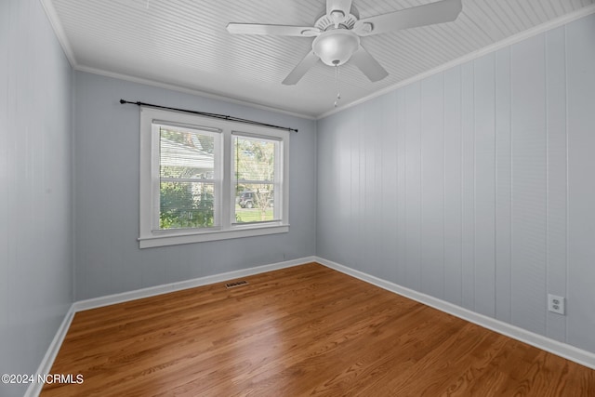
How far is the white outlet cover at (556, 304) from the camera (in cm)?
192.0
